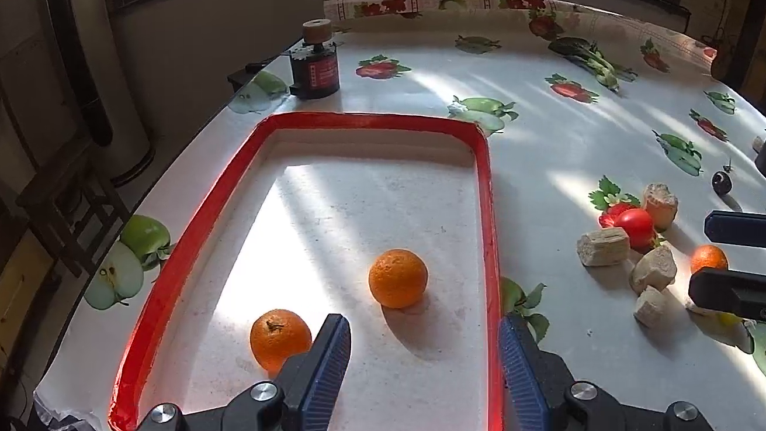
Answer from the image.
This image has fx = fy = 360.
Before the grasp: does the larger mandarin at (398, 278) fit within a 0.015m grip aperture? Answer in JSON. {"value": false}
Find the distance between the red-rimmed tray at (491, 255) and the stemmed mandarin at (279, 340). Measure in meters. Answer in JSON. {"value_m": 0.131}
camera to the larger mandarin at (398, 278) distance pls
Measure in meters. Answer in JSON. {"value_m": 0.200}
I want to know how far the stemmed mandarin at (279, 340) is from the camera. Measure in meters. Answer in JSON. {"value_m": 0.167}
